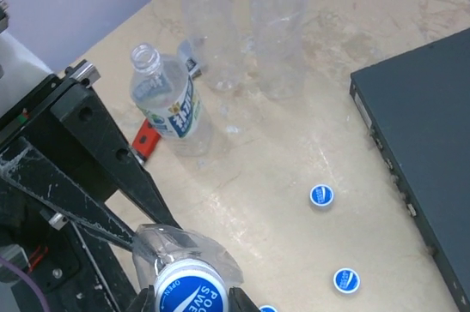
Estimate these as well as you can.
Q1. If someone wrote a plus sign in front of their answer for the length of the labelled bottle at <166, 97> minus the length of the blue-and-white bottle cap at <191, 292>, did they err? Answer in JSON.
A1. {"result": "no"}

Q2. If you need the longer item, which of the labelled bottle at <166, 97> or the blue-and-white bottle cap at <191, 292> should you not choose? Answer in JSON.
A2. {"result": "the blue-and-white bottle cap"}

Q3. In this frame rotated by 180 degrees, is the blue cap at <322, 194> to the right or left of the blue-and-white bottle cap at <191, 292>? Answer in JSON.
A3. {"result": "left"}

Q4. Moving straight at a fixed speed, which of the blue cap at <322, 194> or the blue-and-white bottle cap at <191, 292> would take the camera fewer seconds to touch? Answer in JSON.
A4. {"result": "the blue-and-white bottle cap"}

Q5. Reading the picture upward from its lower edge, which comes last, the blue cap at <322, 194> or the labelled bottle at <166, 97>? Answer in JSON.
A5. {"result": "the labelled bottle"}

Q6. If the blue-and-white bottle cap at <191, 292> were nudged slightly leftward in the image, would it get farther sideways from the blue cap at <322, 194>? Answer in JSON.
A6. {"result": "yes"}

